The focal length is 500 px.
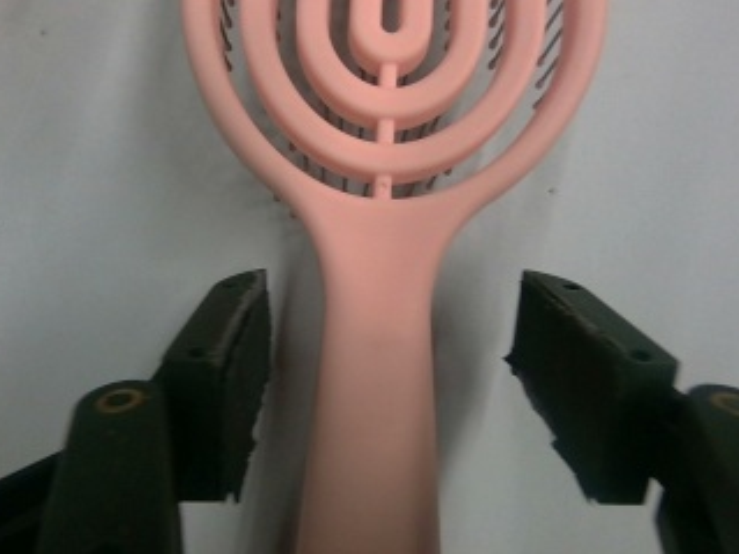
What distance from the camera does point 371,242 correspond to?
0.309 feet

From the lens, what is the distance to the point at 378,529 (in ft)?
0.279

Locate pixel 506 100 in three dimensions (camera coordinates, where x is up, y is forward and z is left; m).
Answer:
(0.032, 0.092, -0.025)

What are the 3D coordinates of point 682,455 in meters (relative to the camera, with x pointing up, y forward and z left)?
(-0.022, 0.063, -0.039)

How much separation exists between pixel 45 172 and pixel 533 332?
11.0 centimetres

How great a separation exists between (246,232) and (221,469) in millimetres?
61

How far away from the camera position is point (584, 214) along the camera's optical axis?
0.127m

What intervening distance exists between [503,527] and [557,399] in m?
0.050

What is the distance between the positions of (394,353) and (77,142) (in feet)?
0.286

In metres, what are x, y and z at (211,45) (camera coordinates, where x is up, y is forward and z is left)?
(0.041, 0.089, 0.028)

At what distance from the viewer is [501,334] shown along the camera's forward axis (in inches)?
4.74

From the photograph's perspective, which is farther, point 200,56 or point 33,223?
point 33,223

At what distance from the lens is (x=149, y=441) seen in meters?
0.055

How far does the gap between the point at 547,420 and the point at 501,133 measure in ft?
0.238

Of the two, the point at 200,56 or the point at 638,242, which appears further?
the point at 638,242

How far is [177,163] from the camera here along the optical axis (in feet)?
0.377

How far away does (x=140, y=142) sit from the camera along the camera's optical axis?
0.114 m

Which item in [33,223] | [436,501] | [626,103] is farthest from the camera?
[626,103]

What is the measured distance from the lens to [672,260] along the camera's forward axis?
12.8cm

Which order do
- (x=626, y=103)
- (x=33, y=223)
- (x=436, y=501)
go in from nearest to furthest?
(x=436, y=501), (x=33, y=223), (x=626, y=103)

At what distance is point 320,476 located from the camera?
8.7 cm

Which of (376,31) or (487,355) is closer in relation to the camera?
(376,31)

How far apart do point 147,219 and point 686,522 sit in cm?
11.1
